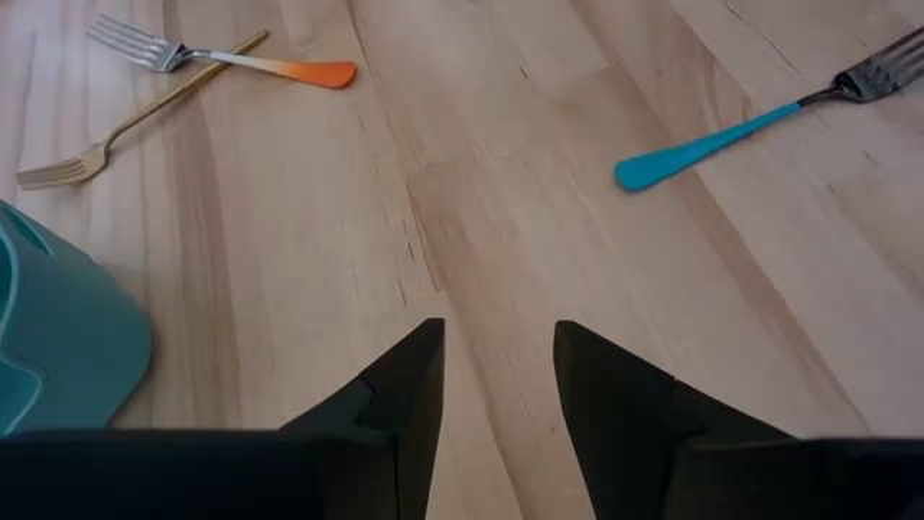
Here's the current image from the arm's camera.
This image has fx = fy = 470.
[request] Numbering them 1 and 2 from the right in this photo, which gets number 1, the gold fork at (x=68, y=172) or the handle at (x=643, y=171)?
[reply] the handle
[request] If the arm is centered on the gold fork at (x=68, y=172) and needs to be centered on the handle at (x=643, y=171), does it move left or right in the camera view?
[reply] right
